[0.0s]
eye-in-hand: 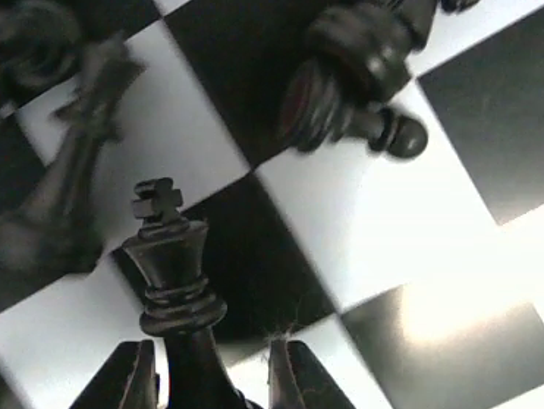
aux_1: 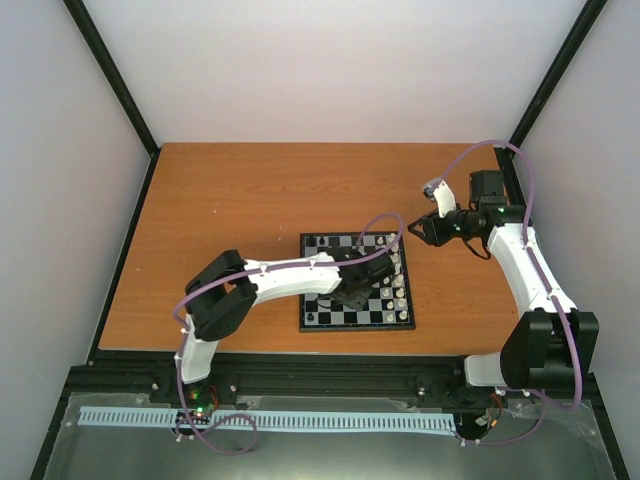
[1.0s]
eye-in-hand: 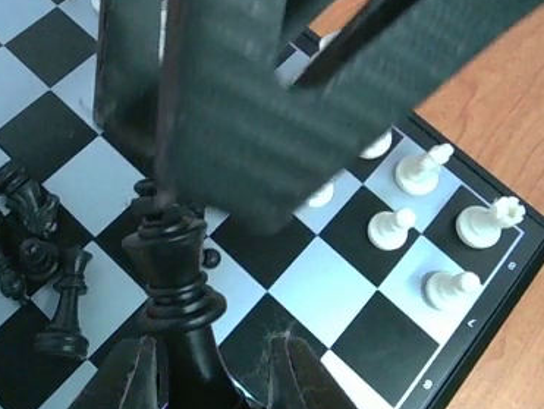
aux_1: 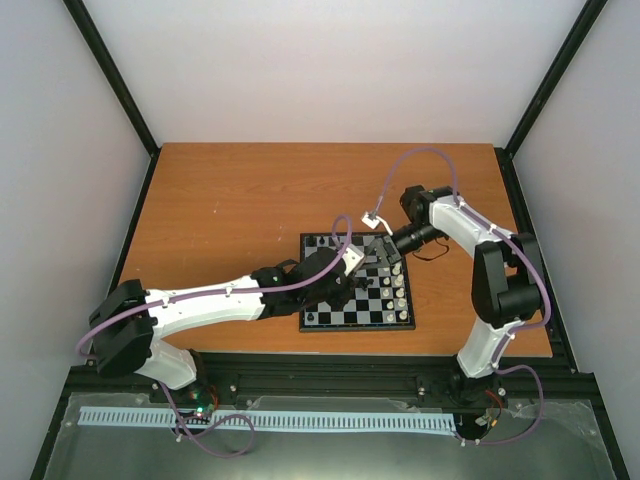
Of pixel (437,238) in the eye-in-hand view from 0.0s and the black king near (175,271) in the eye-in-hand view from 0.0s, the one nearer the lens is the black king near (175,271) in the eye-in-hand view from 0.0s.
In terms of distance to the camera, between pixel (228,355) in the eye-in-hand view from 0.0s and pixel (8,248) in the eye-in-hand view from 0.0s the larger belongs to pixel (228,355) in the eye-in-hand view from 0.0s.
